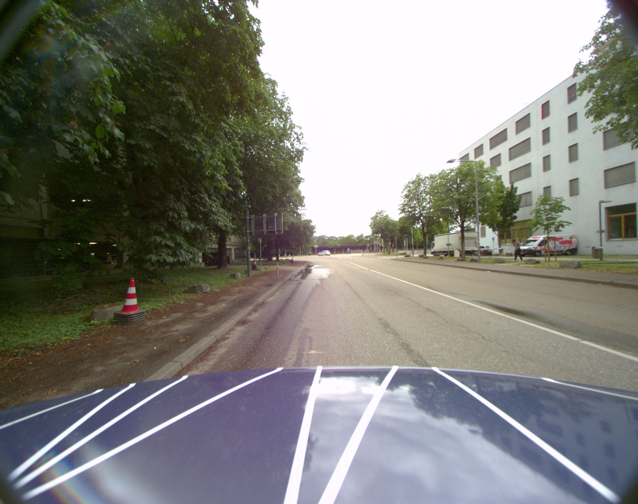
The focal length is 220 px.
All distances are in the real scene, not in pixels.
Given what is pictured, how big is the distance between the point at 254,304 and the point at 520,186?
4165cm

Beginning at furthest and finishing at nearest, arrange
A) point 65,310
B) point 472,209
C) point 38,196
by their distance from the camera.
point 472,209
point 38,196
point 65,310

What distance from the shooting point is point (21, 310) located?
5598mm

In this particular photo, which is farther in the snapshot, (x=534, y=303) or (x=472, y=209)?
(x=472, y=209)

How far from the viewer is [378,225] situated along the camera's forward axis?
46546mm

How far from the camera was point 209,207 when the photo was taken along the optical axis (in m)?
8.37

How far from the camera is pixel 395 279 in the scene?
12.9m

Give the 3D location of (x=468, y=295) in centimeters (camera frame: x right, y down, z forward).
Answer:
(530, 145, 801)

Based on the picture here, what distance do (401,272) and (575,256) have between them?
2388cm

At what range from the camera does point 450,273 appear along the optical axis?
562 inches

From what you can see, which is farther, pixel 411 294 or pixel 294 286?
pixel 294 286

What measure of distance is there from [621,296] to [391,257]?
98.9 feet

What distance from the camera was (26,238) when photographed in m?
8.94

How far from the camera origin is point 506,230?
30.7 metres

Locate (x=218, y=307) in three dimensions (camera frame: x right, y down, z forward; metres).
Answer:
(-3.13, 1.63, 6.90)

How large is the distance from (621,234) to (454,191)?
1748 cm

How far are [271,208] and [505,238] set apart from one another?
122 feet

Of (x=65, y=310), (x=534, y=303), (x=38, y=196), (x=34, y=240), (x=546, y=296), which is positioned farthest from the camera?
(x=38, y=196)

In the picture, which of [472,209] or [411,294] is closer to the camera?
[411,294]

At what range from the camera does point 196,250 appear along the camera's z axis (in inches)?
313

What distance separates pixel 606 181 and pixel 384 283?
29625 mm

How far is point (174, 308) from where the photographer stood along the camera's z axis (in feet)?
21.7

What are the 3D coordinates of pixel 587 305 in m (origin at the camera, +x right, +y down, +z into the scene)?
(7.27, 1.38, 6.10)
